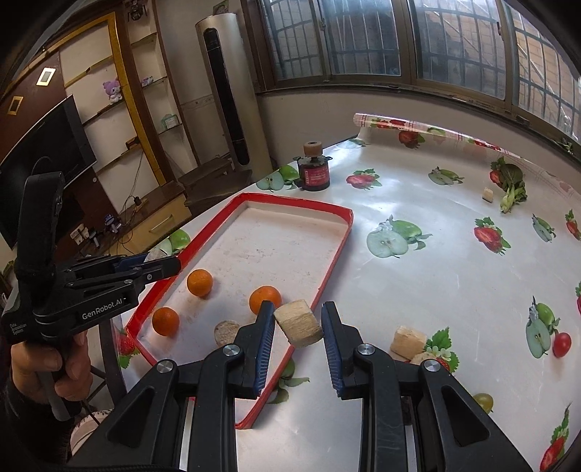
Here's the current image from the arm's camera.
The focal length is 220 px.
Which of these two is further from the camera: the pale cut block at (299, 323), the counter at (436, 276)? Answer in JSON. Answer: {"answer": "counter"}
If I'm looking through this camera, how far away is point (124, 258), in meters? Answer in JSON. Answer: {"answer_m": 0.168}
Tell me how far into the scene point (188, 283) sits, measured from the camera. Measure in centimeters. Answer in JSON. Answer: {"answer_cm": 25.9}
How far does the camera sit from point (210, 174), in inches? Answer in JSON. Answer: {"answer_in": 54.7}
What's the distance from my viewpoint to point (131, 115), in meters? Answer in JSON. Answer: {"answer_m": 1.215}
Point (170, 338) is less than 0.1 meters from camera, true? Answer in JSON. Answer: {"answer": false}
